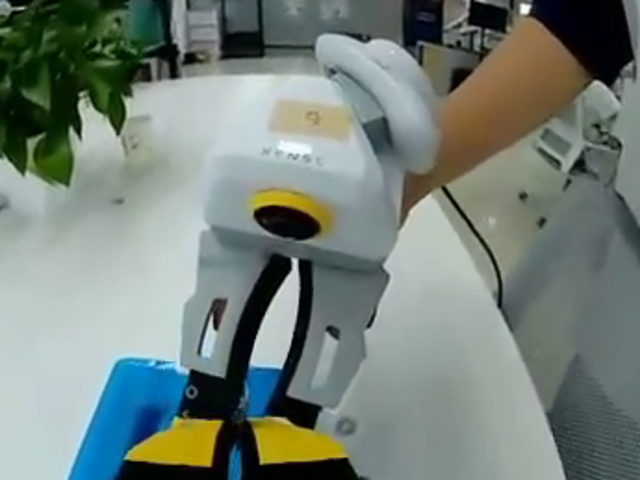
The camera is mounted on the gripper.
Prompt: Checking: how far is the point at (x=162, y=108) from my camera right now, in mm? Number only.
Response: 1069

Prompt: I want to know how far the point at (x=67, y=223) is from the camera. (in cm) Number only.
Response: 47.6

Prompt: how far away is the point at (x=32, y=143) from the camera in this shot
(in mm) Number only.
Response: 399

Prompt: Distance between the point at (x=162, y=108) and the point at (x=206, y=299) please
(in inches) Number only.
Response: 42.7

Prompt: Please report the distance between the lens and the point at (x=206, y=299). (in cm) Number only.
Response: 16.6

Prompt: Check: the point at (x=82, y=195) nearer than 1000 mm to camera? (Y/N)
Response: Y.

